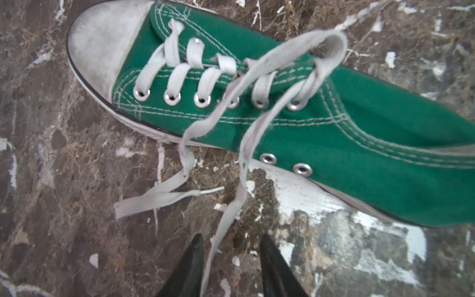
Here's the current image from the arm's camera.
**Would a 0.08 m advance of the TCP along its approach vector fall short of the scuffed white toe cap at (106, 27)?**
no

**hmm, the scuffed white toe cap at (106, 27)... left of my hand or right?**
left

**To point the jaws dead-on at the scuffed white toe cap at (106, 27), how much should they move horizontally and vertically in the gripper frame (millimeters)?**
left: 76 mm, up: 104 mm

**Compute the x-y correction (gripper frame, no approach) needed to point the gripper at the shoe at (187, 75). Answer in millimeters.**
left: 23 mm, up: 80 mm

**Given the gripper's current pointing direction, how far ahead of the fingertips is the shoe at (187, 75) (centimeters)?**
4.0 cm

